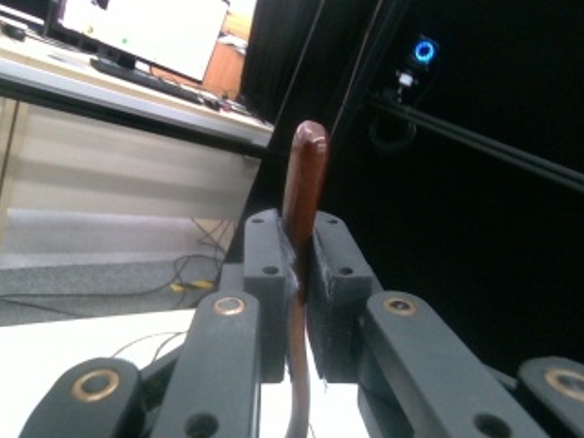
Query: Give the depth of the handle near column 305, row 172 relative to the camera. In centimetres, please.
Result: 8.9 centimetres.
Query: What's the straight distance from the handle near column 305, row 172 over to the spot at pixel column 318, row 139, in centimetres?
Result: 0.8 centimetres.
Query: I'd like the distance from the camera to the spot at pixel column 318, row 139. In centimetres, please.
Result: 8.7 centimetres.
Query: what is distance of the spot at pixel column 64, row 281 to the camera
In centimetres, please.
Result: 139.8 centimetres.
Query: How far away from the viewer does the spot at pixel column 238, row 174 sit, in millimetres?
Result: 1880 millimetres.
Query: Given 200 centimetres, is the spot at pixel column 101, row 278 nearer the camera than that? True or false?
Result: True.
